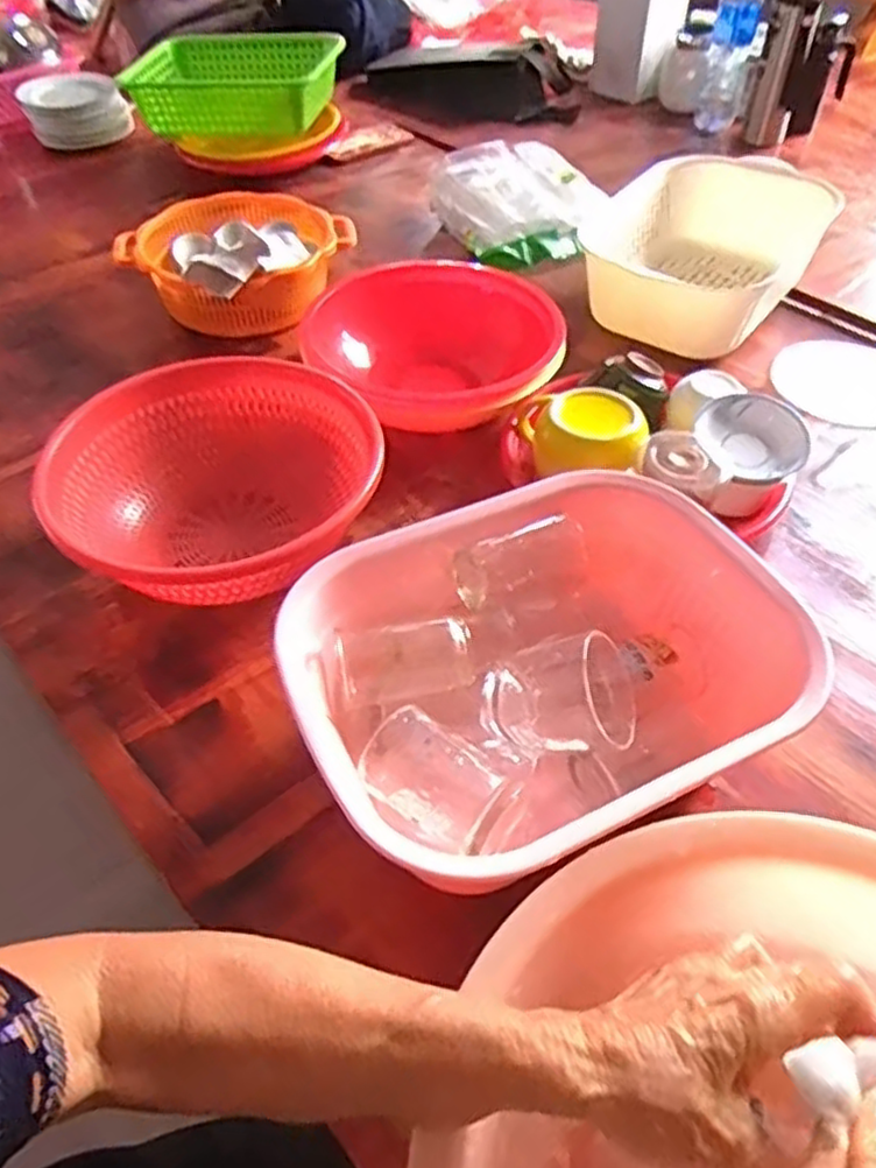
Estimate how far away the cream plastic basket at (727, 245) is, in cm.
92.1
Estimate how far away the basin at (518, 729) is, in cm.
52.0
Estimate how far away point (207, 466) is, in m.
0.60
